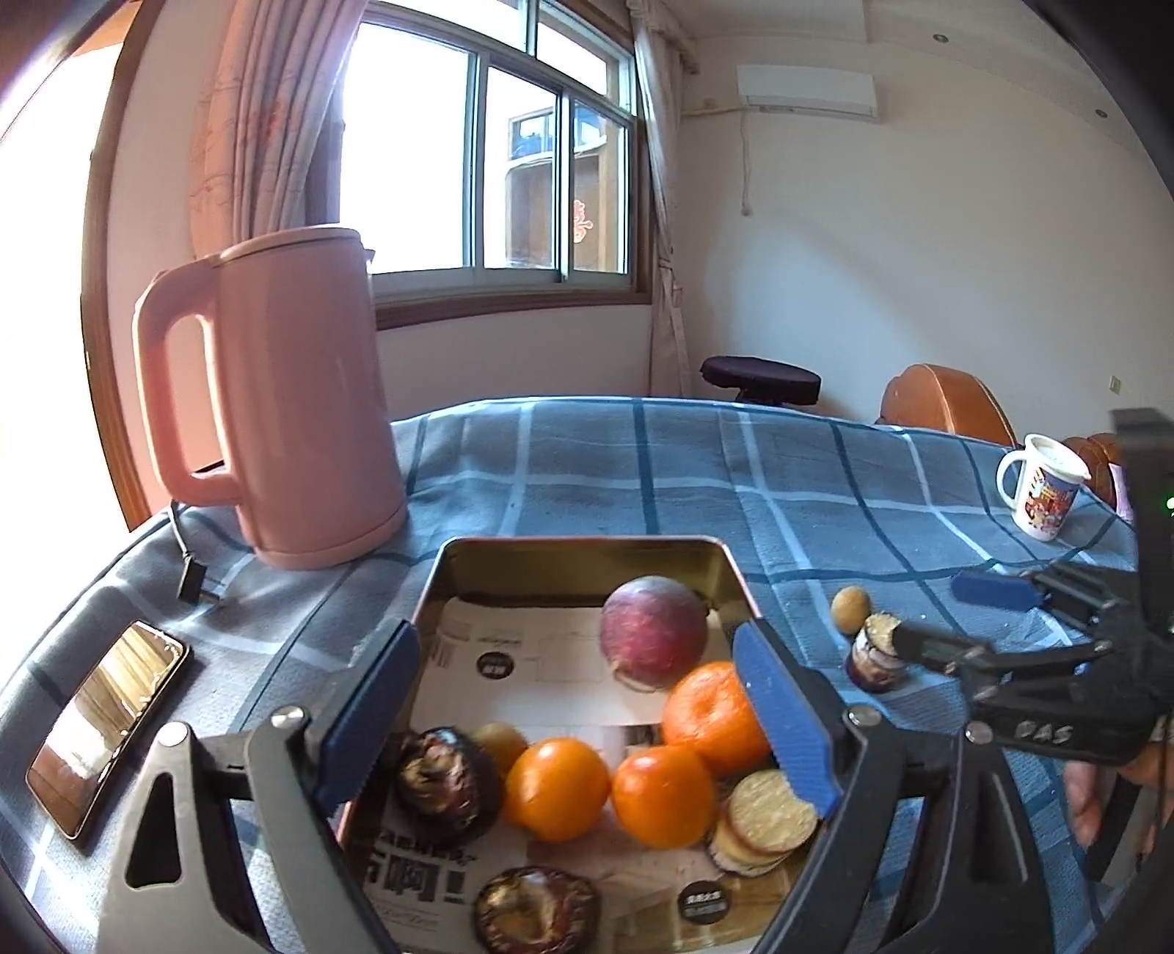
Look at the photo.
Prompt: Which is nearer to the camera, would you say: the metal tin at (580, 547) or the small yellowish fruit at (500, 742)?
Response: small yellowish fruit

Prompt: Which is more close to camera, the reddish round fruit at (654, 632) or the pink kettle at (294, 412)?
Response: reddish round fruit

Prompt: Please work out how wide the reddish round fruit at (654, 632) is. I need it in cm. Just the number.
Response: 4.9

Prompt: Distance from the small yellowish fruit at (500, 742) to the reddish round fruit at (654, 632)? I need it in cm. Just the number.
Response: 7.6

